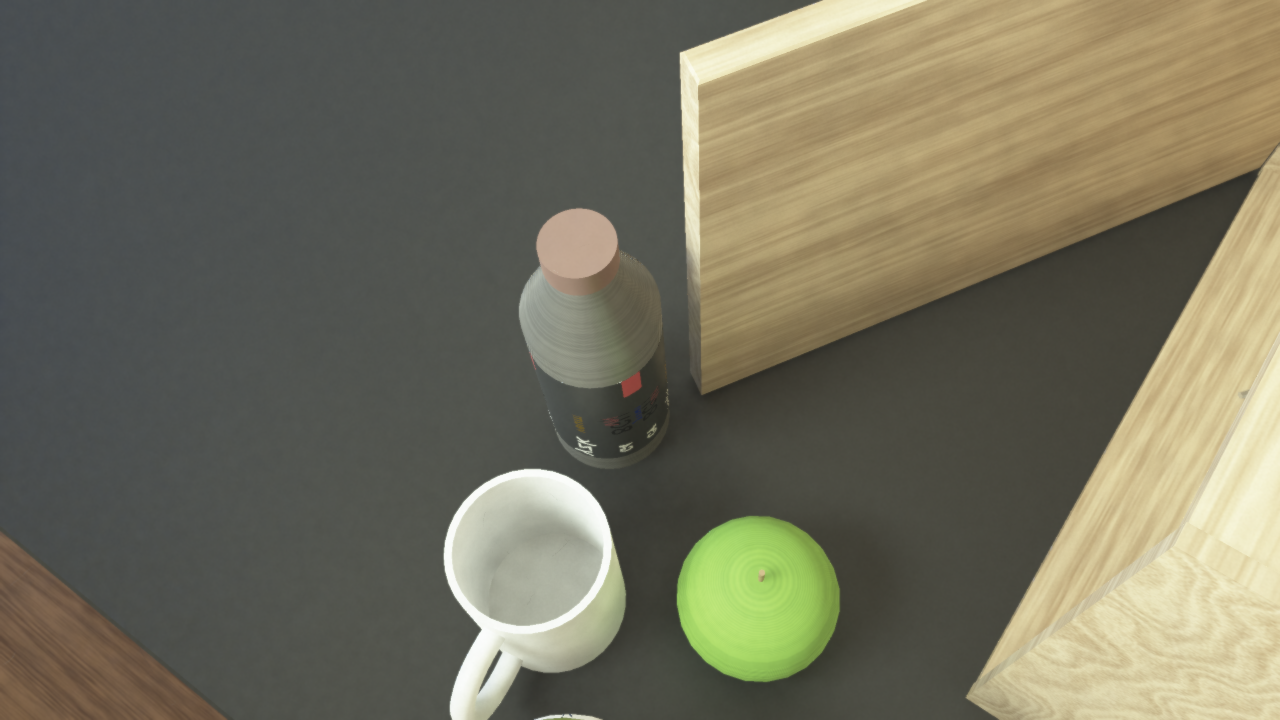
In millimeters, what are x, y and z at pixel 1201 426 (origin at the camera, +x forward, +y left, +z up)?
(533, -268, -32)

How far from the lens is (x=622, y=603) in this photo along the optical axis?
0.51 meters

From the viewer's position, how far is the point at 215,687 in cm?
51.3

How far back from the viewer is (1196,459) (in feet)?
1.73

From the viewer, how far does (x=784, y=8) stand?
66.6 centimetres

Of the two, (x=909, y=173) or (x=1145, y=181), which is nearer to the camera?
(x=909, y=173)

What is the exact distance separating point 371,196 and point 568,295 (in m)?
0.25

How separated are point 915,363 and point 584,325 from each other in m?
0.21

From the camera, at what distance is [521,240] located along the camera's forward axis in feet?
1.99

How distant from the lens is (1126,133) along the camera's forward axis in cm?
49.5

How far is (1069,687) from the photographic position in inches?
15.79

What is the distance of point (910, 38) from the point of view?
366mm

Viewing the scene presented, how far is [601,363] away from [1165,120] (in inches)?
10.98

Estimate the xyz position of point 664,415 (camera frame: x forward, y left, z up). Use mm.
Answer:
(535, -12, -27)

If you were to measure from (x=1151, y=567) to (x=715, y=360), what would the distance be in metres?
0.26

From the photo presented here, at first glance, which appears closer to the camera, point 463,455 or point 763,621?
point 763,621

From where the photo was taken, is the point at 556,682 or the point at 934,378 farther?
the point at 934,378

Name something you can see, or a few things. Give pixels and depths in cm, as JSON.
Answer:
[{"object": "bottle", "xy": [596, 342], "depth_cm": 43.6}]
